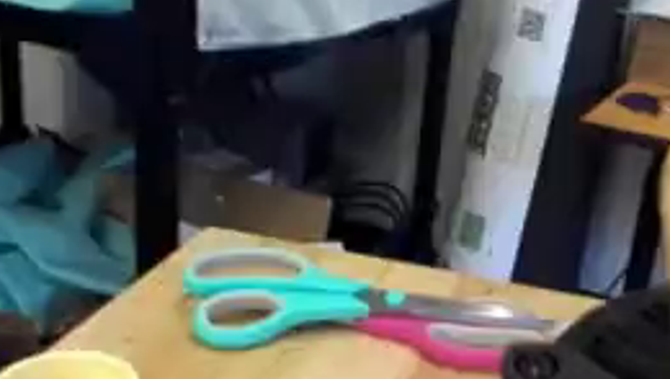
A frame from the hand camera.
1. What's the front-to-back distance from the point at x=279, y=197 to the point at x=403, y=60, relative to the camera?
0.54 metres.
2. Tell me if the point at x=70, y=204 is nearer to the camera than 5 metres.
Yep.
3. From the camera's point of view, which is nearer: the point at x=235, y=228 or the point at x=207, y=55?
The point at x=207, y=55.
